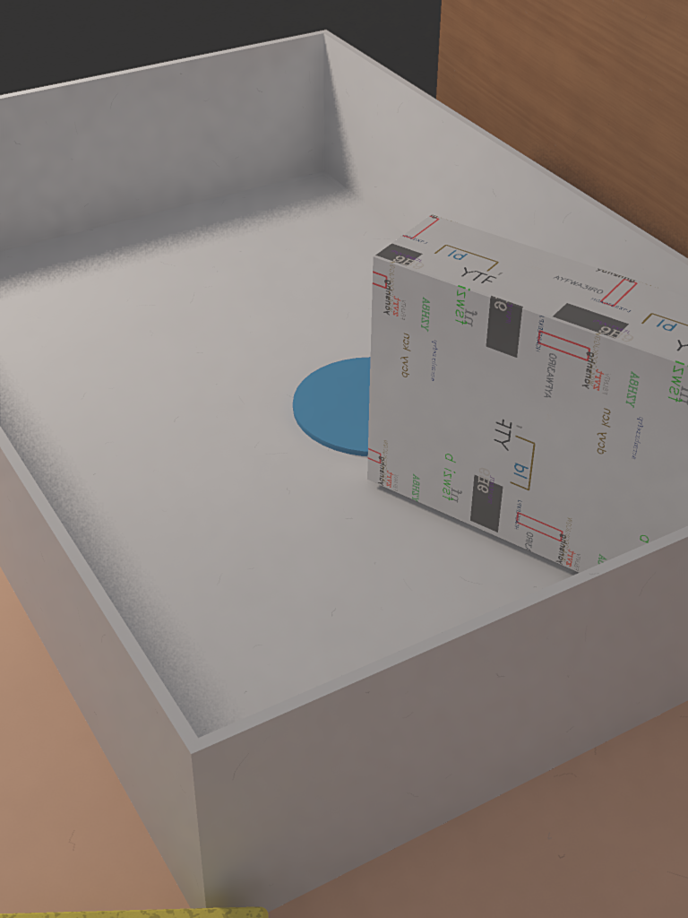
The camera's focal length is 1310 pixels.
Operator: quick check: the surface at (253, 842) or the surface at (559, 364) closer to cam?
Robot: The surface at (253, 842)
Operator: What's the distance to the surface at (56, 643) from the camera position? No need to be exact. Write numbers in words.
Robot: Sixty-four centimetres
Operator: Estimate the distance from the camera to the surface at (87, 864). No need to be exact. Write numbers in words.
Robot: Fifty-seven centimetres
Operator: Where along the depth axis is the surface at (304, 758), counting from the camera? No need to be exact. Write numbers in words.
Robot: Fifty-one centimetres
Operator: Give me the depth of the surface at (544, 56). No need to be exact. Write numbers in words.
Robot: One hundred ten centimetres
